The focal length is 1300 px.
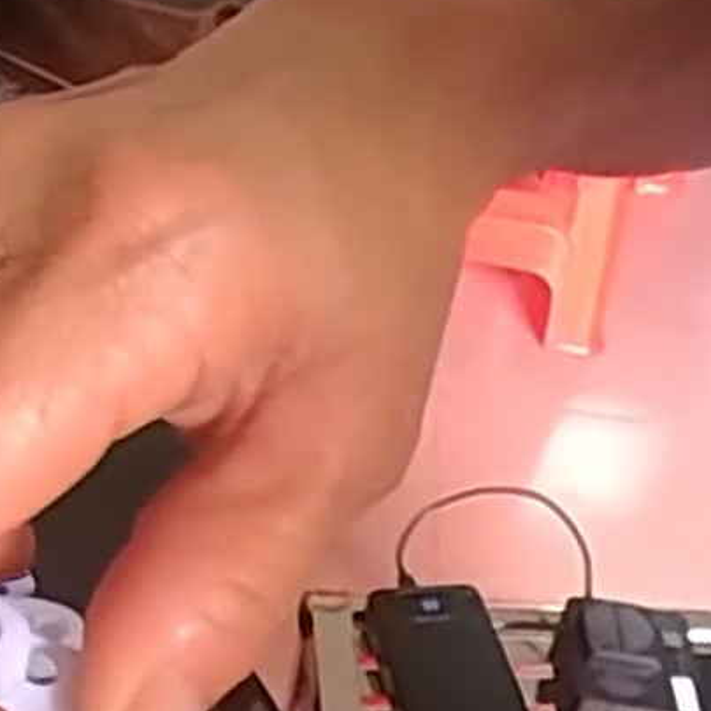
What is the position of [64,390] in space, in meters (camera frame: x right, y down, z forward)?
(-0.033, 0.004, 0.144)

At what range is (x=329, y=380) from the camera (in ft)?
0.56

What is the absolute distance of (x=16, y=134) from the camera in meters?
0.16

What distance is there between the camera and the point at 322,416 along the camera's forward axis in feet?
0.56

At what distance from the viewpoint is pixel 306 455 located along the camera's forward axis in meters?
0.17

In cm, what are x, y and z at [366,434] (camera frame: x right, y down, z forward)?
(0.1, 1.0, 17.0)

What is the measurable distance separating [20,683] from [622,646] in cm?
66.4

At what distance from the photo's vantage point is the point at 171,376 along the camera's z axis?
0.15m

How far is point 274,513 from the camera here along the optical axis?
0.536ft

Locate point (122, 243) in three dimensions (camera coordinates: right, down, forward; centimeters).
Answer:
(-2.6, -1.3, 14.5)

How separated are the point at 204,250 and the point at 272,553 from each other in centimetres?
3.9

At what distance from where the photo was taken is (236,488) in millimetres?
166

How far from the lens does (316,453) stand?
0.17 metres

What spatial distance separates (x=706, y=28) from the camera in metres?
0.27
